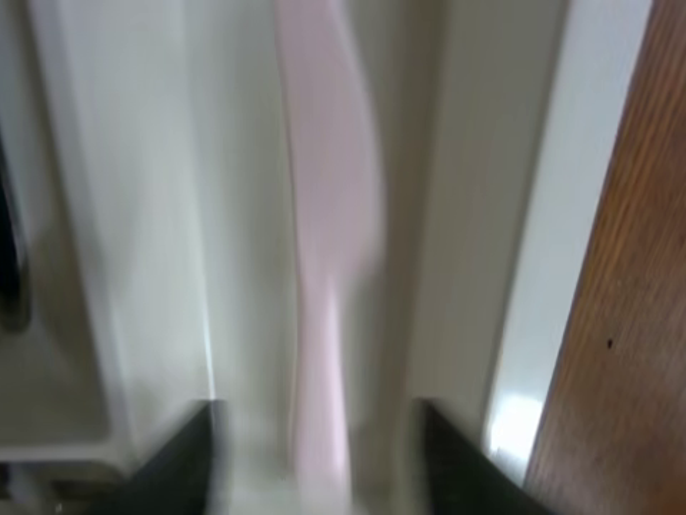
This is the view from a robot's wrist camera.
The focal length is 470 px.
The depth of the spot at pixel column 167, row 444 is 7.1 centimeters.
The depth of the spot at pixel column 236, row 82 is 13.2 centimeters.
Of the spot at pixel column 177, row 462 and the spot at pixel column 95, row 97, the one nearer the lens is the spot at pixel column 177, row 462.
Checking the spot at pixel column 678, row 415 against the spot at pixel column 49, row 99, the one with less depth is the spot at pixel column 49, row 99.
